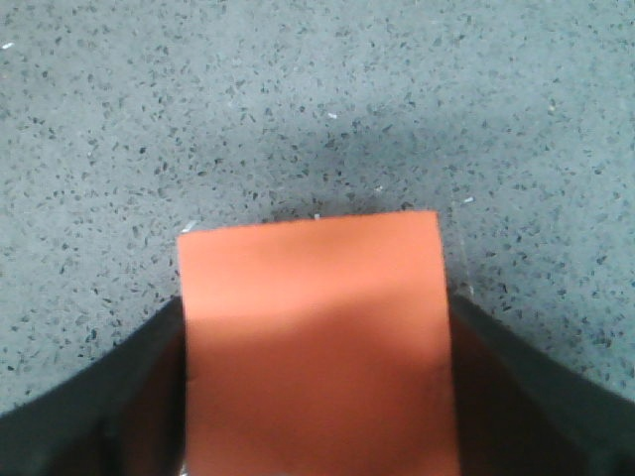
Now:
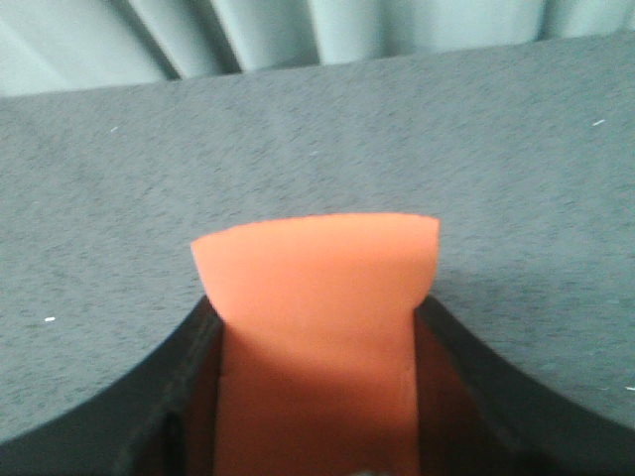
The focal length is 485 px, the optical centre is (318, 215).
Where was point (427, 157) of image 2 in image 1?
out of view
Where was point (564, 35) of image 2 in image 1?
out of view
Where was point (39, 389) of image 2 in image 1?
out of view
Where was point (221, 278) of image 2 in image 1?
moved
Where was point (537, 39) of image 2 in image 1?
out of view
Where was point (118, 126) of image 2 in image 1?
out of view
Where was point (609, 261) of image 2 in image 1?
[310, 35]
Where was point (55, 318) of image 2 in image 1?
out of view
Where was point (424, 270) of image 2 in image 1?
moved
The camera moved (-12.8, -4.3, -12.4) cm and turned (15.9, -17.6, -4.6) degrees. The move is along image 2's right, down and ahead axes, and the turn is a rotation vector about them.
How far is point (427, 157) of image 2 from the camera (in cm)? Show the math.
In image 1: out of view, so can't triangulate
Depth by eye ≈ 38.2 cm
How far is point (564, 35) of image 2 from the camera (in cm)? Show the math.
In image 1: out of view, so can't triangulate
Depth by eye ≈ 41.7 cm
